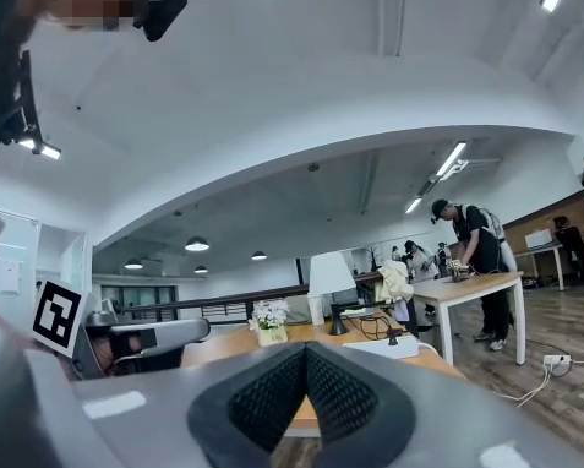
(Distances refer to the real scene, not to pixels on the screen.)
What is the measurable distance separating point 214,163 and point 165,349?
6.742 ft

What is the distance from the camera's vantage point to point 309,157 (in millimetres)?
1675

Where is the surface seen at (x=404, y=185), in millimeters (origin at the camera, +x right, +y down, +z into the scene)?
(3226, -1462, 4765)

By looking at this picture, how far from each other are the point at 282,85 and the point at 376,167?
2.82 m

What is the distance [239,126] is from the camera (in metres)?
1.91

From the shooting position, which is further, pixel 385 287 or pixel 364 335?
pixel 385 287

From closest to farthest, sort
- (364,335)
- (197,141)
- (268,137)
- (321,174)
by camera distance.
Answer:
(364,335) → (268,137) → (197,141) → (321,174)

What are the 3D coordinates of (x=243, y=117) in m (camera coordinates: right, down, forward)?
(-0.568, -1.333, 1.933)

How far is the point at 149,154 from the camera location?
2.35 metres

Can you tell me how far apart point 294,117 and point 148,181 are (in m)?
2.10

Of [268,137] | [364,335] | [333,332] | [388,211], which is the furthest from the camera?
[388,211]

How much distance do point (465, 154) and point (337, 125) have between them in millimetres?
3573

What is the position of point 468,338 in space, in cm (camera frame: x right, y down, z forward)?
(207.2, 120.2, 141.9)

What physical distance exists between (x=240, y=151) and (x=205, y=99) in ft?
4.03

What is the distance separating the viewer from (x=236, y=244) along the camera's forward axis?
648.9 centimetres

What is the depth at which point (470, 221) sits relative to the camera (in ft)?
4.42

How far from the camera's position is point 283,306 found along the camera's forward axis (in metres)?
0.76

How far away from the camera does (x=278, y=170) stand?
1.81 meters

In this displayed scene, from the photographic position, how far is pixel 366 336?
0.61 m

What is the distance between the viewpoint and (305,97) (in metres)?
1.76

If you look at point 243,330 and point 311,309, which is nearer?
point 311,309

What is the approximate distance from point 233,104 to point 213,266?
18.817 ft
